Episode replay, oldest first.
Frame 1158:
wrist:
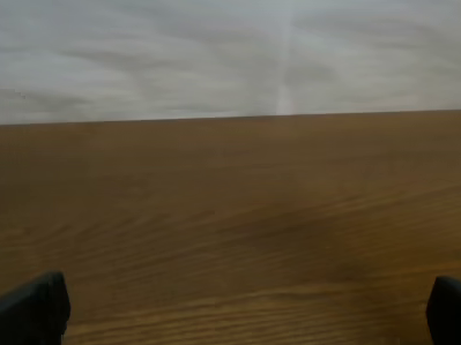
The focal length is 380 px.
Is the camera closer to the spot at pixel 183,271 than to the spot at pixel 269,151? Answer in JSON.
{"result": true}
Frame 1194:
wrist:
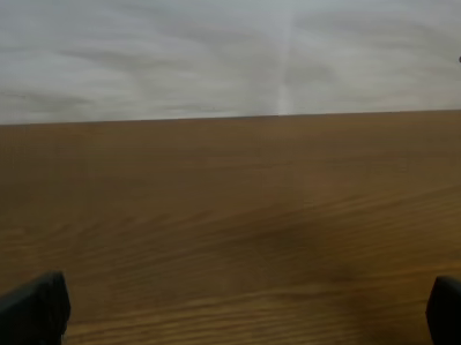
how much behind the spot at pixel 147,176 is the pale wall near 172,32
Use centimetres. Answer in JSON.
{"result_cm": 8.6}
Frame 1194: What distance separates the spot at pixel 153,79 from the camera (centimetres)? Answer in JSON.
{"result_cm": 59.6}
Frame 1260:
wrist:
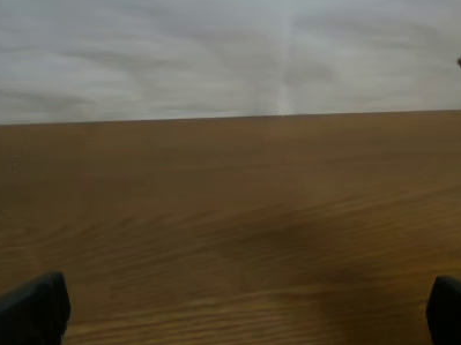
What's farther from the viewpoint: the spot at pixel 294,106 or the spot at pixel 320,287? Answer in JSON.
{"result": "spot at pixel 294,106"}
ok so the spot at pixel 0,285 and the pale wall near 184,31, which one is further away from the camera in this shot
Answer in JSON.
{"result": "pale wall near 184,31"}
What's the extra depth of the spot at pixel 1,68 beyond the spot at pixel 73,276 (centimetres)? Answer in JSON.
{"result_cm": 20.5}
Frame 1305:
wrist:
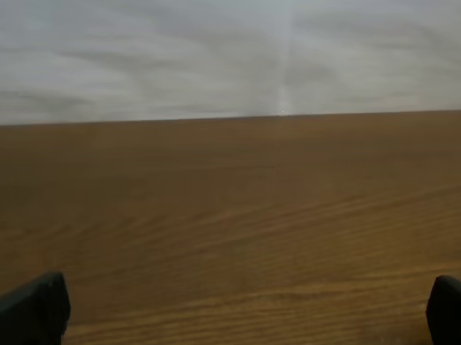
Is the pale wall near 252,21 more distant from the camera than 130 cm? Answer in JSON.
{"result": false}
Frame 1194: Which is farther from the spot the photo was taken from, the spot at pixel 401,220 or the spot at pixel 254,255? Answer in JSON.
{"result": "spot at pixel 401,220"}
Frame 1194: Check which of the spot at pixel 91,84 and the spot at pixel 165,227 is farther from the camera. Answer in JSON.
{"result": "spot at pixel 91,84"}
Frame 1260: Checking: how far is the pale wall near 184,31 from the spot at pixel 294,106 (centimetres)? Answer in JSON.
{"result_cm": 23.6}
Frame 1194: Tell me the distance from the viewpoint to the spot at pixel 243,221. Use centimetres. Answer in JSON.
{"result_cm": 40.7}
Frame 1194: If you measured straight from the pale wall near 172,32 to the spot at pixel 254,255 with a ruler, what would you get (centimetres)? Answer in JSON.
{"result_cm": 37.0}
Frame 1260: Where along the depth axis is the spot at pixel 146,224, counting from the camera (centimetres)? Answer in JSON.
{"result_cm": 39.5}
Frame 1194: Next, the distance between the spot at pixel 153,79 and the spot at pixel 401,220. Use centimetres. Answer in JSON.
{"result_cm": 41.6}
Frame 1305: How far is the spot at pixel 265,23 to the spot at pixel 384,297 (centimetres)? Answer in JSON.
{"result_cm": 43.9}
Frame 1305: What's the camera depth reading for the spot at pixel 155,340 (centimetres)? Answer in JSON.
{"result_cm": 28.2}
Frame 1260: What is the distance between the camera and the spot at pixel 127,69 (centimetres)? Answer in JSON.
{"result_cm": 57.9}
